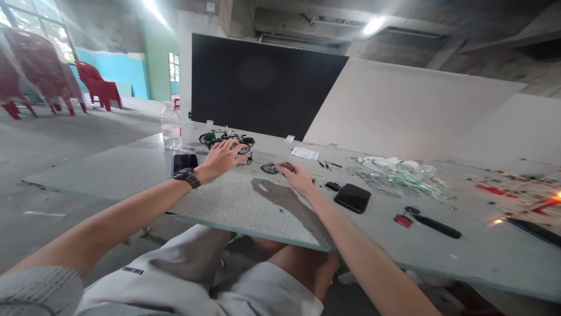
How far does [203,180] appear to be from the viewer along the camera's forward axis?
0.321 metres

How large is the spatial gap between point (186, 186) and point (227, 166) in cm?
11.5

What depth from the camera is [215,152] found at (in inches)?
13.99

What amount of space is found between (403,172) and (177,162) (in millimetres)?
1101

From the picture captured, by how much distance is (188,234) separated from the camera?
1.300ft

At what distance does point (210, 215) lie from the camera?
0.291 meters

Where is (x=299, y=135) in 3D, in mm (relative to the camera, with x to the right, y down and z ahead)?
(118, -199, 1023)

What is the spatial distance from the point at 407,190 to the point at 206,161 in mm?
795

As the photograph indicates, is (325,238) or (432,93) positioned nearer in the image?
(325,238)

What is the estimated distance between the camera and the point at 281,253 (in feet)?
1.436

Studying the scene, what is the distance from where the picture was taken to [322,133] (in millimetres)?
1022

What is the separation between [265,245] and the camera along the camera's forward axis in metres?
0.471

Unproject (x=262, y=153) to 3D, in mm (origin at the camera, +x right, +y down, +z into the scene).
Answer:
(-89, -29, 676)

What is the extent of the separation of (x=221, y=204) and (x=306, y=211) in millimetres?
218

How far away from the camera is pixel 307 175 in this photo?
1.342ft

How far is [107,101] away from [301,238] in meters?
4.653

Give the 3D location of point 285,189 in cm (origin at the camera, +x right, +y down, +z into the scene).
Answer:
(1.1, 12.5, 46.2)

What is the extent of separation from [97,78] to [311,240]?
14.151ft

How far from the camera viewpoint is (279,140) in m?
0.951
